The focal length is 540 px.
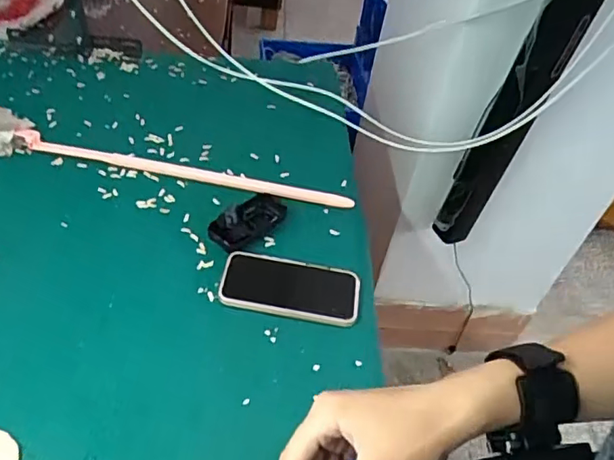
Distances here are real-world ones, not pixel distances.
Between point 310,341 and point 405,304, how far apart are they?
0.754m

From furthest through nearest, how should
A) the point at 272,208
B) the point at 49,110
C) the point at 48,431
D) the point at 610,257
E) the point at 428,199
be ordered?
1. the point at 610,257
2. the point at 428,199
3. the point at 49,110
4. the point at 272,208
5. the point at 48,431

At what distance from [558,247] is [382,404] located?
1.019m

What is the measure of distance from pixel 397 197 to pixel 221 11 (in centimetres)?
67.0

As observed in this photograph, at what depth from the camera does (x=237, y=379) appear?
0.573m

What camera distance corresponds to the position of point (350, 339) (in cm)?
61.4

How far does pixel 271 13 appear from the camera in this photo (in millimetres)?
2433

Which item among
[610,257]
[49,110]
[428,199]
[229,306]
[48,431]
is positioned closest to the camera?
[48,431]

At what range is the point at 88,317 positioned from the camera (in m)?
0.610

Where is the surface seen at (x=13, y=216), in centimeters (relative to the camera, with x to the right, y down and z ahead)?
(-38.1, -1.8, 68.1)

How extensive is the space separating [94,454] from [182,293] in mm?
202

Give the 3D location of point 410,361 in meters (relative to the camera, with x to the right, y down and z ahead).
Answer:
(0.279, 0.356, 1.486)

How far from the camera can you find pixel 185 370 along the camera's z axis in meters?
0.577

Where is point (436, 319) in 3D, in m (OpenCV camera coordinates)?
(0.321, 0.223, 1.367)

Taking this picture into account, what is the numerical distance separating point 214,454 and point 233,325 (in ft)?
0.473

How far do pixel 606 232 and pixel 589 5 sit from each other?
1247 mm

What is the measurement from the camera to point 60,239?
0.675 m

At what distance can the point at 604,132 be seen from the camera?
0.956 metres

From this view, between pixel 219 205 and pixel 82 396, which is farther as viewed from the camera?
pixel 219 205

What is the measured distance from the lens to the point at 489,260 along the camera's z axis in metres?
1.211

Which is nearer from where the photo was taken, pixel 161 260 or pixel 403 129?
pixel 161 260

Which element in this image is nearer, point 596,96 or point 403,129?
point 596,96

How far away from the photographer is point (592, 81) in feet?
2.736
